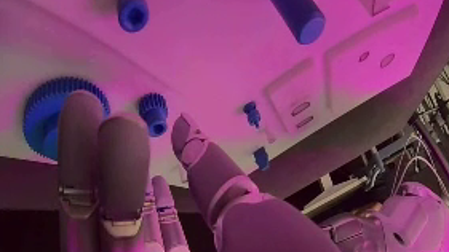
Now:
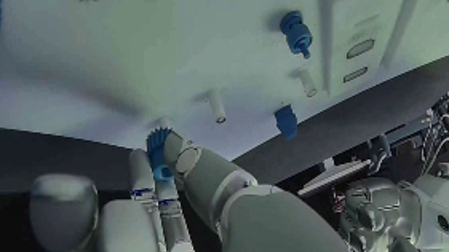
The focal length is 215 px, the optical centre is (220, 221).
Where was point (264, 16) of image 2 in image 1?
[232, 109]
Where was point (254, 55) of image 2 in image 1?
[231, 126]
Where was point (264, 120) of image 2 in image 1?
[247, 159]
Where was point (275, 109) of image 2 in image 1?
[253, 150]
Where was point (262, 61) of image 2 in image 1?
[237, 128]
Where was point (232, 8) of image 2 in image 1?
[214, 110]
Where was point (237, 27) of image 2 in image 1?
[218, 116]
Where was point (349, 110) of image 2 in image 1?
[317, 141]
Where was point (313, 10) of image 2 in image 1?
[262, 98]
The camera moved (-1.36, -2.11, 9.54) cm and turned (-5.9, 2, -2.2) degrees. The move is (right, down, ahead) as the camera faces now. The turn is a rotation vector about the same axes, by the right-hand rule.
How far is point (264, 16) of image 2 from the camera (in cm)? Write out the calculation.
Same point in image 1: (232, 109)
Lens distortion: too large to triangulate
Estimated depth ≈ 9.1 cm
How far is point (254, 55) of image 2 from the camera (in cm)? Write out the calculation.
Same point in image 1: (231, 126)
Lens distortion: too large to triangulate
Estimated depth ≈ 11.8 cm
